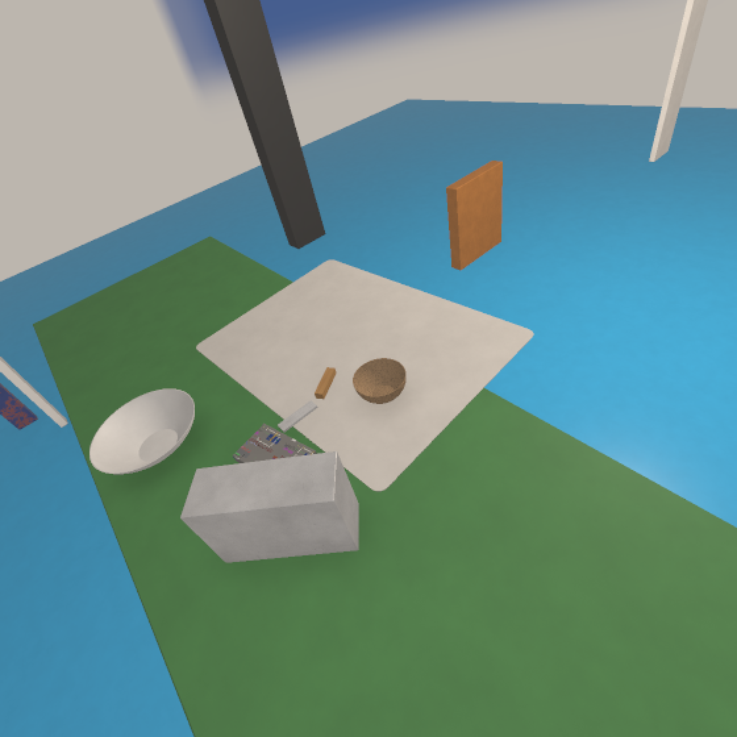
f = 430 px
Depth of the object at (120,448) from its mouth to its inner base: 0.044 meters
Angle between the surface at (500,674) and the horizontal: 0 deg
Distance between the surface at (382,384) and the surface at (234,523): 0.314 meters
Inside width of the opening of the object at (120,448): 0.160 meters
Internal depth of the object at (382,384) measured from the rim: 0.038 meters
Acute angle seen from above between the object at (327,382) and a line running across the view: 73 deg
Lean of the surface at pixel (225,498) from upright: 90 deg
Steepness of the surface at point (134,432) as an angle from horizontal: 36 deg
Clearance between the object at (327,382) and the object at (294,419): 0.010 meters
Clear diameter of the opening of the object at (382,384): 0.080 meters
